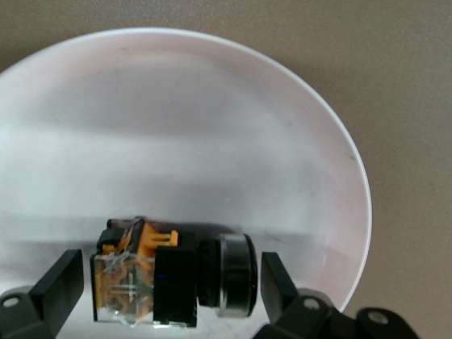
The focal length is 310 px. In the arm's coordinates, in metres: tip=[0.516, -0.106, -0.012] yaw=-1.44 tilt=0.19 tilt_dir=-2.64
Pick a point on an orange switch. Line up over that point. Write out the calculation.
Orange switch: at (149, 278)
Going straight down, the gripper lands at: (175, 260)
Offset right in the picture ≈ -0.011 m
Offset up in the picture ≈ 0.019 m (as if seen from straight overhead; perspective puts the point's pixel below the landing spot)
Picture right, in the arm's axes = (cos(yaw), sin(yaw)) = (cos(-1.44), sin(-1.44)) = (0.130, -0.991)
Picture up, in the arm's axes = (-sin(yaw), cos(yaw)) = (0.991, 0.130)
Move = offset right * picture right + offset up * picture up = -0.011 * (0.130, -0.991) + 0.019 * (0.991, 0.130) = (0.017, 0.013) m
Goal = tip + move = (0.516, -0.106) + (0.017, 0.013) = (0.533, -0.093) m
Length of the move = sqrt(0.017^2 + 0.013^2) = 0.021 m
Lined up before the move (within 0.02 m)? 0.021 >= 0.02, so no
